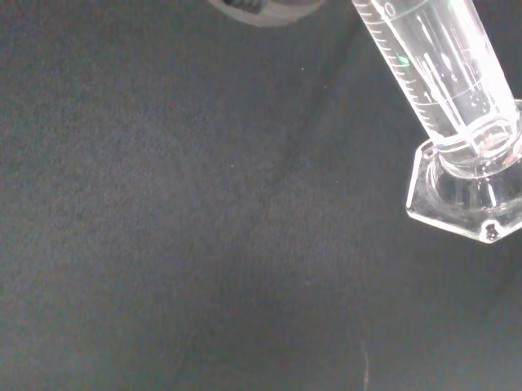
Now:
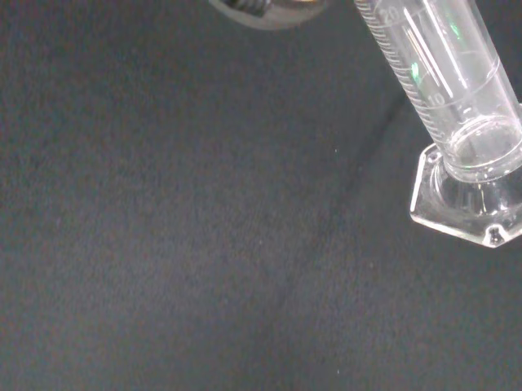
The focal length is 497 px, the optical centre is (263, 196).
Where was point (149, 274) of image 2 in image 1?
[123, 204]
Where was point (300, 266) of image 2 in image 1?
[271, 187]
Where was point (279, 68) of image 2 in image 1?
out of view
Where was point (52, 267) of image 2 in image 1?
[20, 202]
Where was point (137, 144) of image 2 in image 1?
[101, 68]
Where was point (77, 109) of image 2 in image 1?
[34, 31]
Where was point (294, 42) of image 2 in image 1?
out of view
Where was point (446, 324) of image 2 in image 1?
[402, 232]
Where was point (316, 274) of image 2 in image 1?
[285, 194]
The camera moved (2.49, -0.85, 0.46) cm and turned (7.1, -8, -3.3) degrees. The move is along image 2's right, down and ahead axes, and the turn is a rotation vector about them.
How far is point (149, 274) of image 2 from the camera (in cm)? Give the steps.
In image 1: (123, 204)
Lens distortion: small
Corrected for the turn = (123, 204) rotated by (-7.1, 8, 3.3) degrees = (193, 259)
Shift in x = 193 - 149 = 44 px
Pixels from centre = 193 - 263 = -70 px
Depth = (focal length × move right - pixels from centre × move ahead) / shift = (497 × 2.49 - (-70) × 0.46) / 44 = (1237.53 - (-32.2)) / 44 = 1269.73 / 44 = 28.9 cm
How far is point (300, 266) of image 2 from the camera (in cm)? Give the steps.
In image 1: (271, 187)
Lens distortion: small
Corrected for the turn = (271, 187) rotated by (-7.1, 8, 3.3) degrees = (340, 252)
Shift in x = 340 - 300 = 40 px
Pixels from centre = 340 - 263 = 77 px
Depth = (focal length × move right - pixels from centre × move ahead) / shift = (497 × 2.49 - 77 × 0.46) / 40 = (1237.53 - 35.42) / 40 = 1202.11 / 40 = 30.1 cm
